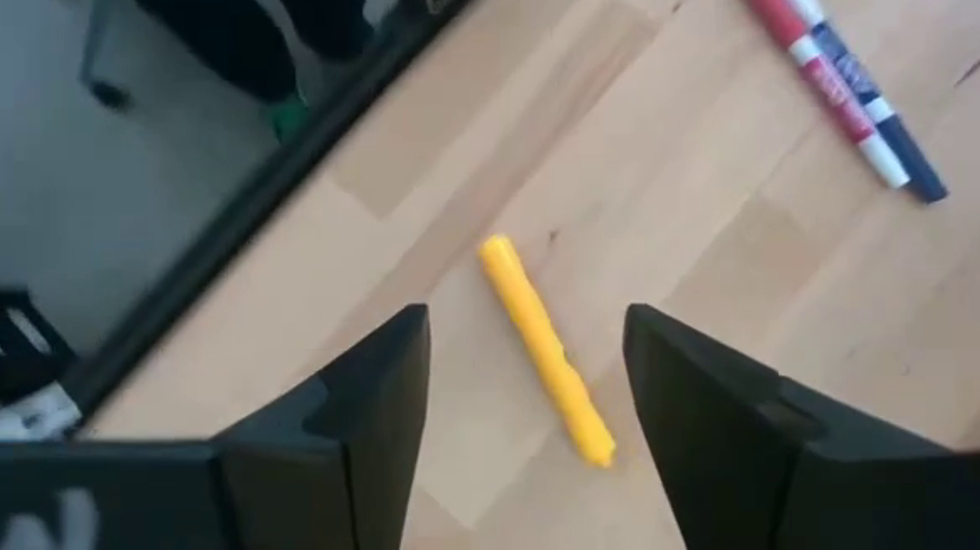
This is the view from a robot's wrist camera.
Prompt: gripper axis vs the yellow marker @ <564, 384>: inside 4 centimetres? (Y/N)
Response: N

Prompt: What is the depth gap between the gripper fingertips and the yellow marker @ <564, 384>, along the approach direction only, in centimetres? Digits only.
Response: 11.9

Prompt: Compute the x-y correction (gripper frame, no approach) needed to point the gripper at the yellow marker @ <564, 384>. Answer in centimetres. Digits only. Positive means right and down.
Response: 3.5, 9.5

